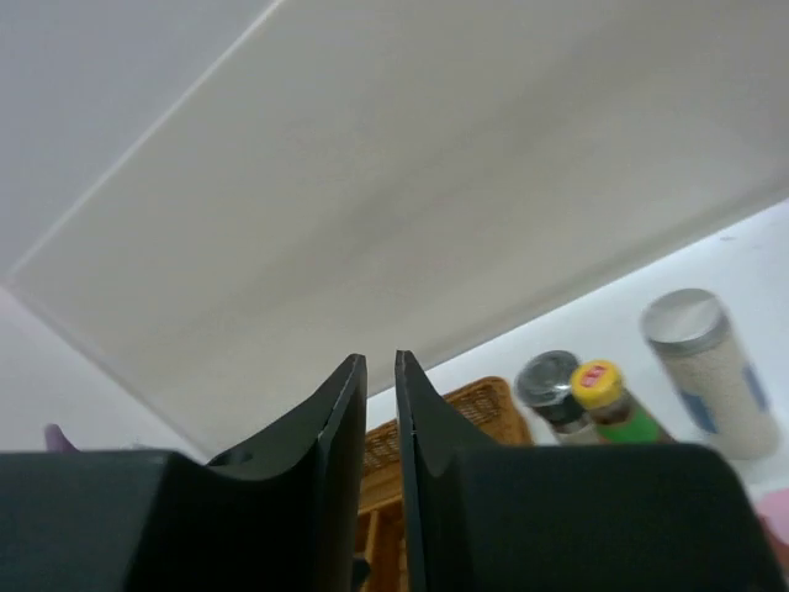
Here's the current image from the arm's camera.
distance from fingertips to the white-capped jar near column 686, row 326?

approx. 30.0 cm

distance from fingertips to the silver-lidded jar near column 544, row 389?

approx. 31.1 cm

